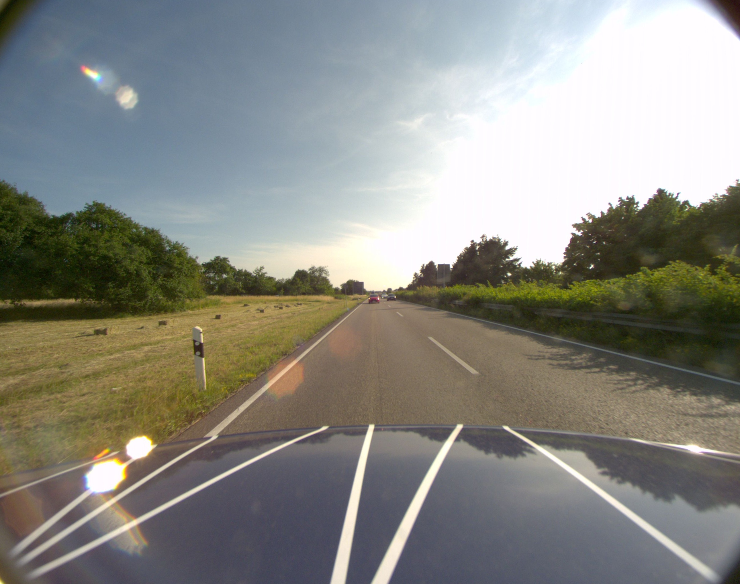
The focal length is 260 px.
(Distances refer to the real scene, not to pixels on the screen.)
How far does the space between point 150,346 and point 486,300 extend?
16.4 m

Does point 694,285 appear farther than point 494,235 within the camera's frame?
No

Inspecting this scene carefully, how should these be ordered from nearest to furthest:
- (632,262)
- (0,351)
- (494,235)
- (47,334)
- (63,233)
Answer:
(0,351)
(47,334)
(63,233)
(632,262)
(494,235)

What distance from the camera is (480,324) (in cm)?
1213

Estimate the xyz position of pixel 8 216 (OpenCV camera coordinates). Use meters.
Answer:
(-27.23, -5.65, 19.97)

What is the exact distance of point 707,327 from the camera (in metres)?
5.06

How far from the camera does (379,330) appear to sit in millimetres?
11570

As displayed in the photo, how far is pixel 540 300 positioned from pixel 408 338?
18.0ft

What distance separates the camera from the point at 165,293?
83.3ft

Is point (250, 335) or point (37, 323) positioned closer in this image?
point (250, 335)

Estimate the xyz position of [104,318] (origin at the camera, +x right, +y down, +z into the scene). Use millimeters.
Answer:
(-21458, 2135, 21261)

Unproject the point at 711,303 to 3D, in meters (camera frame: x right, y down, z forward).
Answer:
(6.60, 0.22, 4.98)

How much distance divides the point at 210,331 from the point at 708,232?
33.7 meters

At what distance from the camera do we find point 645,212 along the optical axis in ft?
85.1

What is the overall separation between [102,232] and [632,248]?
4931 cm

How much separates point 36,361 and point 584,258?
42409mm

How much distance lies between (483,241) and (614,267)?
44674 millimetres

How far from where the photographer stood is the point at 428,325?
1258 cm

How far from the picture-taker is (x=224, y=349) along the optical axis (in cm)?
922

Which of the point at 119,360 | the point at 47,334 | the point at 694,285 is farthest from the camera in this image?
the point at 47,334

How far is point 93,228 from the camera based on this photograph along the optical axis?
2402 cm

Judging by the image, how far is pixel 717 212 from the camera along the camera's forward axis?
18241mm

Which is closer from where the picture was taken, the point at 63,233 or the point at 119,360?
the point at 119,360
